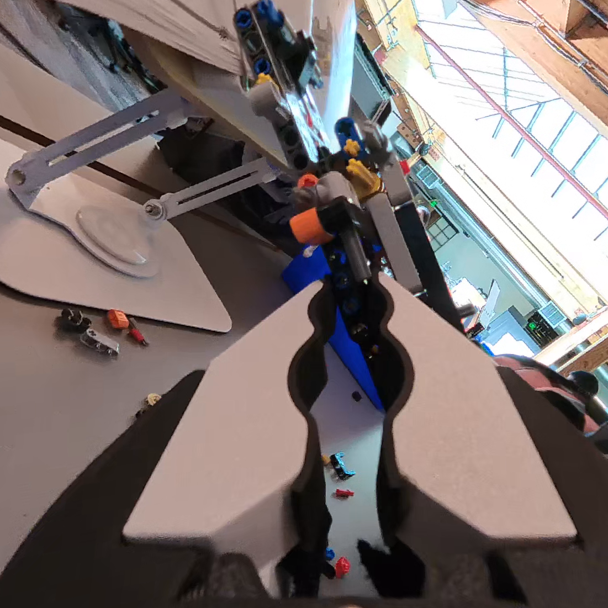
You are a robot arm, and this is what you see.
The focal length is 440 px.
How far back from the lens is the spot at pixel (x=477, y=16)?
Answer:
4.453 m.
How far back from the lens is the spot at pixel (x=324, y=540)?
Answer:
0.317 m.
How far back from the lens is the part-built lego model at pixel (x=342, y=213)?
Answer:
0.121 m.
How far back from the lens is the white stand at pixel (x=81, y=233)?
Answer:
0.360 m.
How far back from the lens is the spot at pixel (x=397, y=566)?
Answer:
0.333 m.
How far back from the lens is the spot at pixel (x=391, y=336)?
Answer:
0.102 m.
